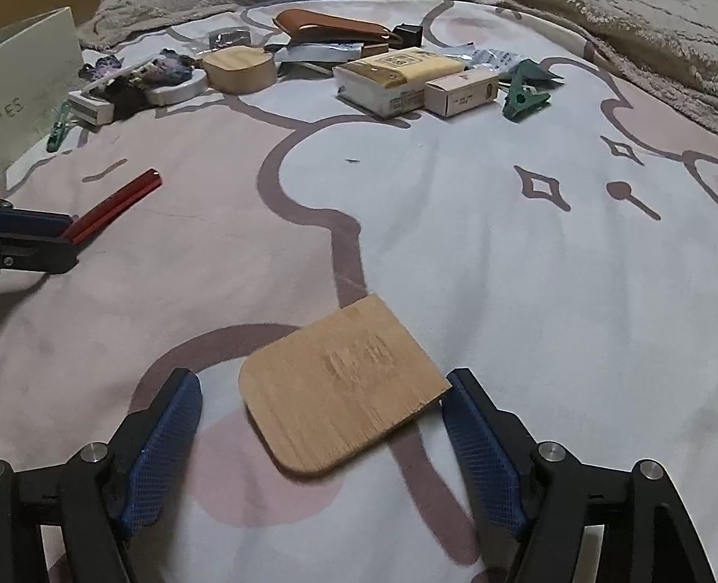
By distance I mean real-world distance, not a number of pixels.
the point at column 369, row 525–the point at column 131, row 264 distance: 14.0 cm.
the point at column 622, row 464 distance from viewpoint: 9.0 cm.
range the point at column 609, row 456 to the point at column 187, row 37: 58.4 cm.
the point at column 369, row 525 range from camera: 8.7 cm.
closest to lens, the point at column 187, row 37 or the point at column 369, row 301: The point at column 369, row 301.
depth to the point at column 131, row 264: 14.8 cm.
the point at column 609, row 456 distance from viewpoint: 9.2 cm.
